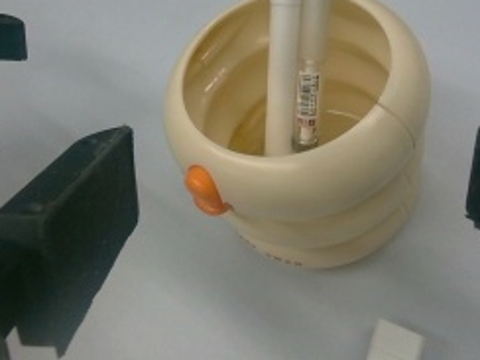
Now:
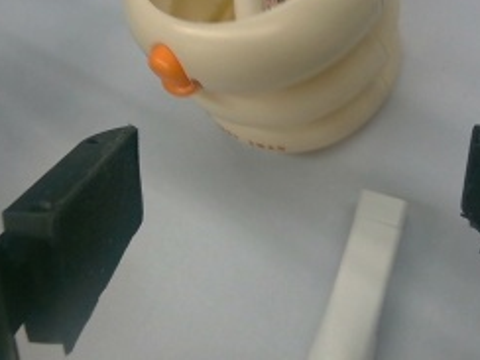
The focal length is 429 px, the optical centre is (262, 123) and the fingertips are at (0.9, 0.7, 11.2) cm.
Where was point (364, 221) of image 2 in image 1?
[380, 353]
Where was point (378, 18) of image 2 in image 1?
[408, 159]
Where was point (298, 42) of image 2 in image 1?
[332, 182]
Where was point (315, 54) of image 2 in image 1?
[347, 193]
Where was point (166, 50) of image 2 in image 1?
[203, 173]
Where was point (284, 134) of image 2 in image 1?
[303, 253]
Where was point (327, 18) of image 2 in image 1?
[362, 163]
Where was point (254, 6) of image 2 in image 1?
[286, 127]
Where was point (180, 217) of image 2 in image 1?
[189, 324]
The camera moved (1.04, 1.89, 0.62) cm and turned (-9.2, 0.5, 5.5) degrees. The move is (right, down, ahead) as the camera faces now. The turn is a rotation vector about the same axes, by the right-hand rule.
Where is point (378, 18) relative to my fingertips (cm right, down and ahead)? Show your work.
Same point in image 1: (408, 159)
Lens distortion: small
With the camera's turn undone = (408, 159) rotated by (9.2, -0.5, -5.5) degrees = (404, 76)
Shift in y = 76 - 18 = 58 px
Pixels from centre = 76 - 123 = -47 px
Depth = (focal length * move down - pixels from centre * move ahead) / shift = (429 * 1.89 - (-47) * 0.62) / 58 = (810.81 - (-29.14)) / 58 = 839.95 / 58 = 14.5 cm
Right of the camera = (x - centre x) * depth / focal length = (378 - 262) * 14.5 / 429 = 3.9 cm
Down from the camera = (y - centre y) * depth / focal length = (18 - 123) * 14.5 / 429 = -3.5 cm
Offset = (right, down, depth) - fingertips = (3.9, -3.5, 14.5) - (0.9, 0.7, 11.2) = (3.0, -4.2, 3.3) cm
Between the fingers? no
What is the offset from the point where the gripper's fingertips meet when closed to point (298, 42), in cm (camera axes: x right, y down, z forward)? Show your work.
Same point in image 1: (332, 182)
Lens distortion: small
With the camera's turn undone = (332, 182) rotated by (9.2, -0.5, -5.5) degrees = (330, 106)
Shift in y = 106 - 42 = 64 px
Pixels from centre = 106 - 123 = -17 px
Depth = (focal length * move down - pixels from centre * move ahead) / shift = (429 * 1.89 - (-17) * 0.62) / 64 = (810.81 - (-10.54)) / 64 = 821.35 / 64 = 12.8 cm
Right of the camera = (x - centre x) * depth / focal length = (298 - 262) * 12.8 / 429 = 1.1 cm
Down from the camera = (y - centre y) * depth / focal length = (42 - 123) * 12.8 / 429 = -2.4 cm
Offset = (right, down, depth) - fingertips = (1.1, -2.4, 12.8) - (0.9, 0.7, 11.2) = (0.2, -3.1, 1.6) cm
Between the fingers? no
